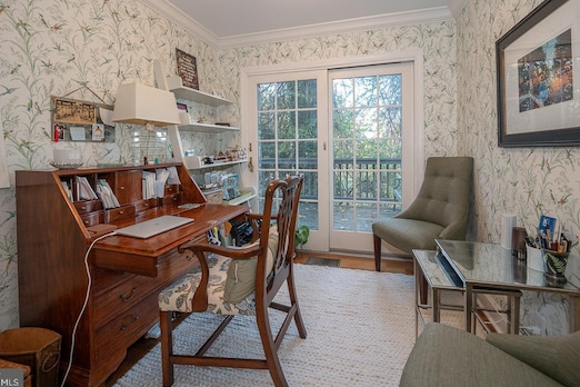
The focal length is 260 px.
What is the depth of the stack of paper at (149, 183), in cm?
180.0
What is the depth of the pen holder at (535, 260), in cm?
112.5
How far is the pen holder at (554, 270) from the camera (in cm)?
103.0
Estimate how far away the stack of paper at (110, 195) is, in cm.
152.0
